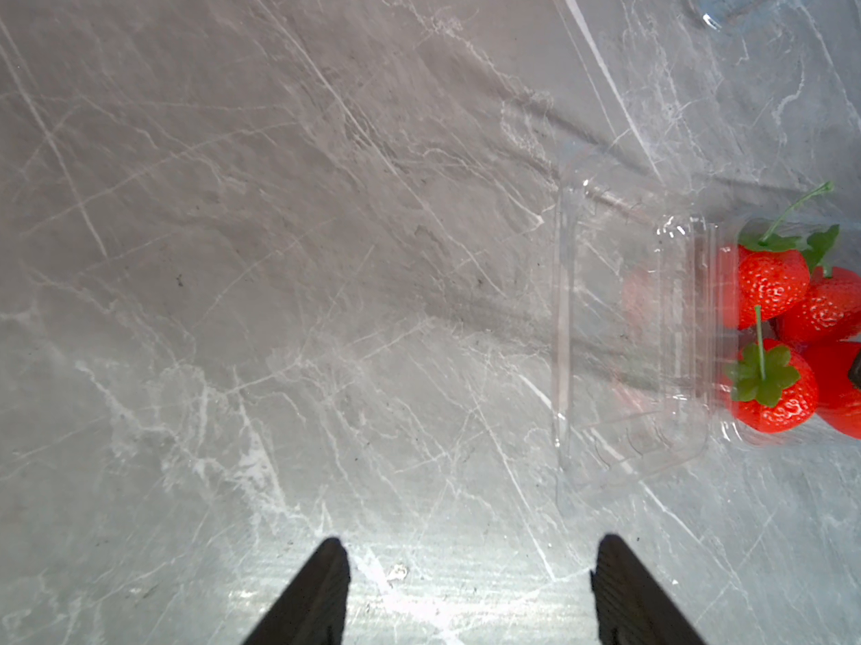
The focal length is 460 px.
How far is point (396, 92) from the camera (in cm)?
19.6
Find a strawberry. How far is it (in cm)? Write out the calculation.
Location: (833, 312)
Opposite edges: (807, 344), (858, 275)
Size in pixels = √((858 - 807)² + (344 - 275)²) = 86 px
True size ≈ 4.1 cm
Depth = focal length · true size / size in pixels = 460 · 4.1 / 86 = 21.9 cm
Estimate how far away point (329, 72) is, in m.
0.19
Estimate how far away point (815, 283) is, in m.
0.22
